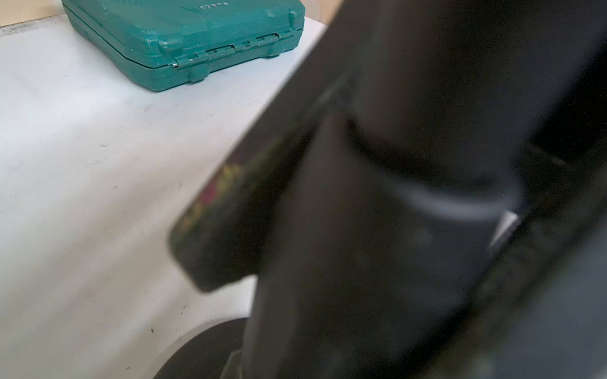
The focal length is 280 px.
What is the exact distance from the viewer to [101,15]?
267 mm

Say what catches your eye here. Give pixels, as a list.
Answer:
- black pole (377,257)

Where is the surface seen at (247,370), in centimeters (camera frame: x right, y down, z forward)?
(-1.3, 3.8, 6.1)

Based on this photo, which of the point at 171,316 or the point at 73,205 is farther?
the point at 73,205

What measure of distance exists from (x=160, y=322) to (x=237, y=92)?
9.48 inches

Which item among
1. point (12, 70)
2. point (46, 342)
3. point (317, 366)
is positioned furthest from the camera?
point (12, 70)

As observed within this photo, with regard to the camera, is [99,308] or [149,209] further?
[149,209]

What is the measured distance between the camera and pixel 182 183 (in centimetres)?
21.7

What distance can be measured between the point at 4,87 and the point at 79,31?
0.116m

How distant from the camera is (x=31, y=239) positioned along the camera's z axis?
0.160m

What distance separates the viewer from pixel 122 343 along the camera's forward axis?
138mm

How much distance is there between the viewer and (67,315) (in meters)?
0.139

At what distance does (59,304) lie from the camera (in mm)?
142

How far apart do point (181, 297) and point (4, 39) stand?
0.352 meters

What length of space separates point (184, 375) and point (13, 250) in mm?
129

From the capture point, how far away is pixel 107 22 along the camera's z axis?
10.37 inches

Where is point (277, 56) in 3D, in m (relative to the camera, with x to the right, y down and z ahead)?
(-0.039, -0.171, 0.397)

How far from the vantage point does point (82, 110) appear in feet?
0.795
